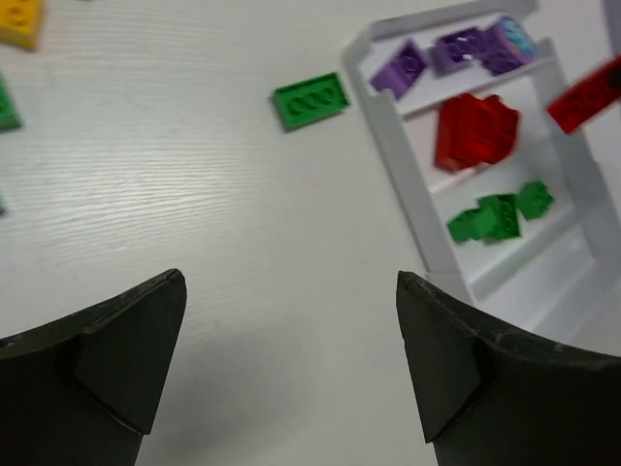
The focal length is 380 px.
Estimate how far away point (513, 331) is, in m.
0.09
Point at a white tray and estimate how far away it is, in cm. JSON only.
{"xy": [388, 146], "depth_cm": 34.1}
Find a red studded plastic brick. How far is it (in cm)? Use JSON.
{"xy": [585, 96], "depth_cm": 31.9}
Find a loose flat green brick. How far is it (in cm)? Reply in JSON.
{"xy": [310, 99], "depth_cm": 31.7}
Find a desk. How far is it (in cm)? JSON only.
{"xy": [194, 243], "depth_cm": 27.3}
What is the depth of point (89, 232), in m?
0.24
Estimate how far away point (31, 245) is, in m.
0.23
